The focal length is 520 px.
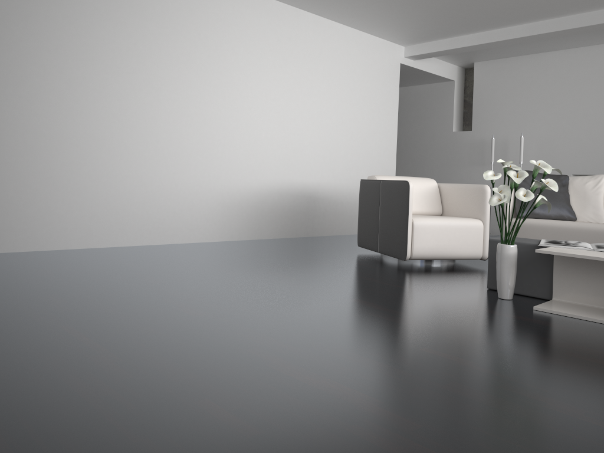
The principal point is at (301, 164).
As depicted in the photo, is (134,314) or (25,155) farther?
(25,155)

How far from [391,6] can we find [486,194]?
2.37 m

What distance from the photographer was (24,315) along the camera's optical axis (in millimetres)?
2162

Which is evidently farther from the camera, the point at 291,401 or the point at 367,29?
the point at 367,29

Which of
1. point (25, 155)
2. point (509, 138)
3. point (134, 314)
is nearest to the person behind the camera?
point (134, 314)

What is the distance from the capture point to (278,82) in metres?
5.48

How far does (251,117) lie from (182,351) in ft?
11.9

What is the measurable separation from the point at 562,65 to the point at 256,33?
4.15 meters

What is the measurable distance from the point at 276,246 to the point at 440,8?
3.00 metres

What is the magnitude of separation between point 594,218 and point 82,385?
14.7ft

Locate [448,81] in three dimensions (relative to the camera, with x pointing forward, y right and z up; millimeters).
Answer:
(7997, 2257, 1270)

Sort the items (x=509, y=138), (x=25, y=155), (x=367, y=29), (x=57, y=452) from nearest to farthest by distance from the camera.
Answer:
(x=57, y=452) → (x=25, y=155) → (x=367, y=29) → (x=509, y=138)

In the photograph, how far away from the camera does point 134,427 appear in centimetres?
125

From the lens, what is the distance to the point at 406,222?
3.94 m

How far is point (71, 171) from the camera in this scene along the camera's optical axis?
13.2 ft

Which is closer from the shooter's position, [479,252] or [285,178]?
[479,252]

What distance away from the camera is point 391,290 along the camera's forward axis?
3.05m

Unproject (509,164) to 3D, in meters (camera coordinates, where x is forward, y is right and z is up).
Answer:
(2.98, 1.19, 0.00)

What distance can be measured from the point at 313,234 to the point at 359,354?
399 centimetres

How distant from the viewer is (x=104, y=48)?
4.20 metres

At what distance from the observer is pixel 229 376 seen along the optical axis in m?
1.61

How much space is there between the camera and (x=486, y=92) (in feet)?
24.7

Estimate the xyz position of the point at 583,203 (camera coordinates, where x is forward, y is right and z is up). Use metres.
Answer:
(4.69, 2.55, -0.35)
